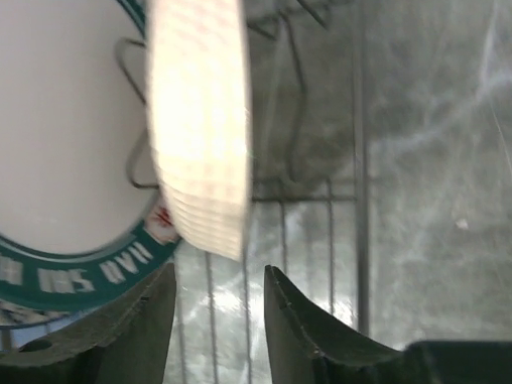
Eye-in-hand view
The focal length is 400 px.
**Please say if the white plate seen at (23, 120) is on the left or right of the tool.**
Left.

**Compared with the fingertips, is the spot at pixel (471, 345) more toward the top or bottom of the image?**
Bottom.

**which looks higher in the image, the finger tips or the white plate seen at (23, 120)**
The white plate seen at (23, 120).

